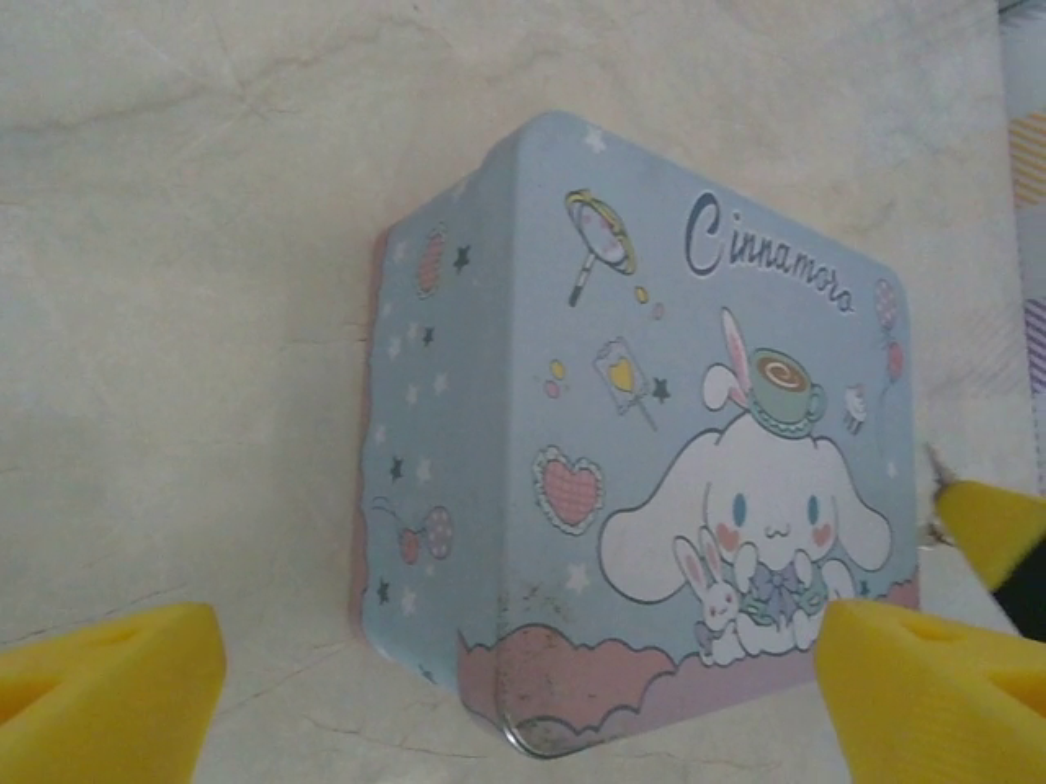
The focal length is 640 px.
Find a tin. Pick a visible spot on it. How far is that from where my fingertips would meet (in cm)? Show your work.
Where the fingertips would meet: pixel (519, 636), depth ≈ 9.3 cm
Tin: pixel (540, 409), depth ≈ 12.3 cm
Forward = object depth − fingertip depth = 12.3 − 9.3 = 3.0 cm
Right of the fingertips ≈ 0.4 cm
Down from the fingertips ≈ -3.2 cm
Total distance = √(forward² + right² + down²) = √(3.0² + 0.4² + (-3.2)²) = 4.4 cm
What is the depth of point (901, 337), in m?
0.220
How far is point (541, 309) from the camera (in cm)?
12.6
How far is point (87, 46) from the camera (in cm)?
14.9
